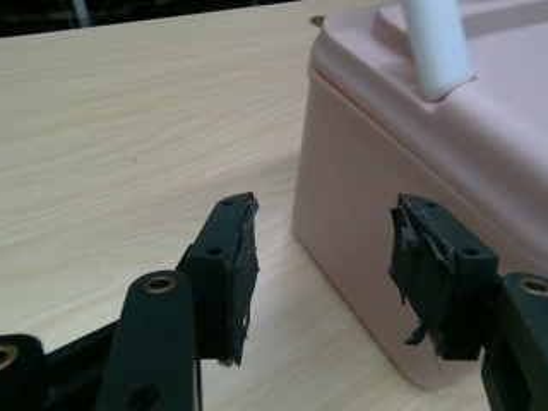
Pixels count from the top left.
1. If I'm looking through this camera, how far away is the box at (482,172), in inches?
~4.8 inches
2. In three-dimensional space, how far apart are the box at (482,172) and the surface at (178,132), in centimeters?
~27.2 centimeters
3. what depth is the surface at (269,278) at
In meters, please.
~0.244 meters
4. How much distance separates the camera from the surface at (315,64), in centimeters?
~17.5 centimeters
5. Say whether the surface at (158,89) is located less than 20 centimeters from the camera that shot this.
no
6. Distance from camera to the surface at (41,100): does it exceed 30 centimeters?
yes
